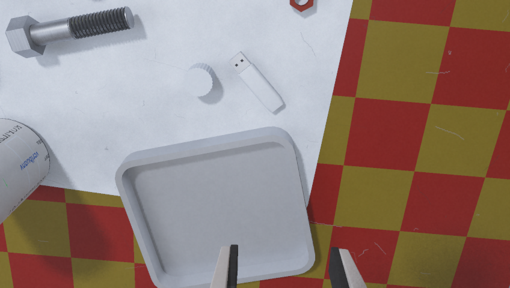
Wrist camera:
How much up-down offset separates the bolt from the TCP's approach line in the tool frame?
(1) down by 2.9 cm
(2) up by 2.9 cm

(2)

Is the separation between the tray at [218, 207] and the tool tip below 54 cm?
(1) Yes
(2) No

(1)

Left or right: which way must the jaws travel to line up with the cap?
(1) left
(2) right

(1)

Lateral offset direction of the bolt relative to the TCP: left or right?
(1) left
(2) right

(1)

Left or right: where is point [121, 258] relative to the jaws?
(1) right
(2) left

(2)

Can you tell me the distance from the gripper's fingers to the plug?
(1) 11.5 cm
(2) 22.1 cm
(3) 42.8 cm

(2)

Is the separation between point [86, 237] and the tool tip below 20 cm?
(1) No
(2) Yes

(1)

Gripper needs to face point [98, 272]. What's the shift across and up/down?
(1) right by 15.5 cm, then down by 19.3 cm
(2) right by 15.5 cm, then up by 19.3 cm
(3) left by 15.5 cm, then down by 19.3 cm
(4) left by 15.5 cm, then up by 19.3 cm

(3)

